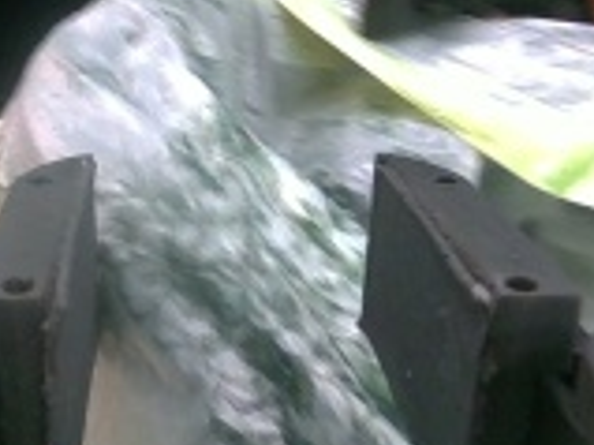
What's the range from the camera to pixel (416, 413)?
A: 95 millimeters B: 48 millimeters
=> A: 95 millimeters
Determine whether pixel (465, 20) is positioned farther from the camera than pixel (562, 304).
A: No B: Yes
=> B: Yes
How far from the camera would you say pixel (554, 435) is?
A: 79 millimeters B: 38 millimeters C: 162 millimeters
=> A: 79 millimeters
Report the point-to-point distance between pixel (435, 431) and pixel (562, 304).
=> 21 millimeters
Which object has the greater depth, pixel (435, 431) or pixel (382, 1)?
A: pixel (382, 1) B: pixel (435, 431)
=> A: pixel (382, 1)
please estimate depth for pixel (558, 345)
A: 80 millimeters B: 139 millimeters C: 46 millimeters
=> A: 80 millimeters
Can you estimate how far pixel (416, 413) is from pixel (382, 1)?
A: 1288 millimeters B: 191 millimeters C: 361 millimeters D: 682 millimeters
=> B: 191 millimeters
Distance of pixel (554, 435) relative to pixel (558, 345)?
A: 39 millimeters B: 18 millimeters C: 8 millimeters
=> C: 8 millimeters
